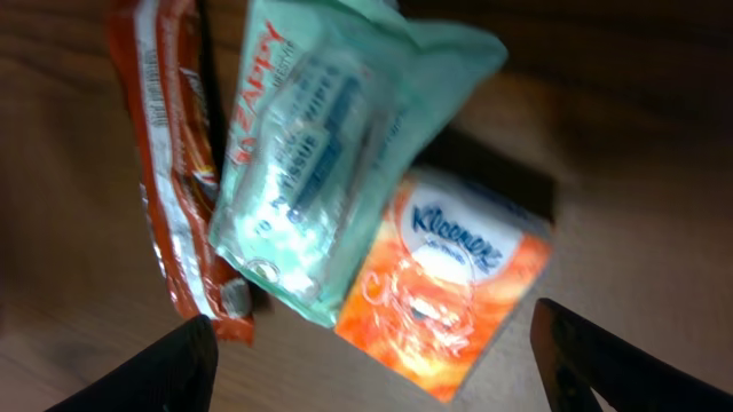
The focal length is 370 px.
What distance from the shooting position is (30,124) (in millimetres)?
223

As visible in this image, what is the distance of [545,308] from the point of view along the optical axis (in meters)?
0.087

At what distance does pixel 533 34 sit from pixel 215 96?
0.130m

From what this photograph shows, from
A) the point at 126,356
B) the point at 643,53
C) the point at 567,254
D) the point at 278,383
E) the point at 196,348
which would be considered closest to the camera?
the point at 196,348

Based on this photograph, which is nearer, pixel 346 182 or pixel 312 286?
pixel 346 182

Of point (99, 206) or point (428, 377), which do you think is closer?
point (428, 377)

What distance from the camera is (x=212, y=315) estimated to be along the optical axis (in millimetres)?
178

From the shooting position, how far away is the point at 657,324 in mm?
127

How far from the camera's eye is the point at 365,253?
0.416 feet

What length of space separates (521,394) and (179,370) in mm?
138

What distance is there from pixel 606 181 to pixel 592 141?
1.4 cm

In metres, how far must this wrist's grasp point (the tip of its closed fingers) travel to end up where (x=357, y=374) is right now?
0.104

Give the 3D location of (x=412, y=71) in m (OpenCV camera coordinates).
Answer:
(0.013, -0.035, 0.097)

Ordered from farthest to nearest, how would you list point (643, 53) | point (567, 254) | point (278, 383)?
point (278, 383) > point (567, 254) > point (643, 53)

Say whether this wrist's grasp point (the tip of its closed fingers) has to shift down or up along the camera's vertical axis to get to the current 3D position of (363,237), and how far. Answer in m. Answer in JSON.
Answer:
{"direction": "up", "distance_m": 0.024}

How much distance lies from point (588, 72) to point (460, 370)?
104 mm

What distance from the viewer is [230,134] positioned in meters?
0.121

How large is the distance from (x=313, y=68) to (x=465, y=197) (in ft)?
0.193

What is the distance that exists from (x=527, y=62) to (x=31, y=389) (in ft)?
1.570

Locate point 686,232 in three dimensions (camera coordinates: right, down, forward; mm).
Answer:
(102, 9, 116)

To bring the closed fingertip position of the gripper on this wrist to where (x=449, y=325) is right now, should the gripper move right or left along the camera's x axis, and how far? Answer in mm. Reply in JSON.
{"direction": "right", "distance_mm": 28}

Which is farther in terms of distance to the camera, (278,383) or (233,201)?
(278,383)

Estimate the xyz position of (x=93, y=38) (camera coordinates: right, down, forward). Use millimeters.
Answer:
(-134, -83, 183)

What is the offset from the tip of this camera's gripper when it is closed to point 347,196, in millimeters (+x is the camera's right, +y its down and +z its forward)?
(-4, -37, 18)

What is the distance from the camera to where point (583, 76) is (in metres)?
0.113

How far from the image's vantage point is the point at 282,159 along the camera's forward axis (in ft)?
0.366

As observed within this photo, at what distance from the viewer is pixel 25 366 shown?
0.333 metres
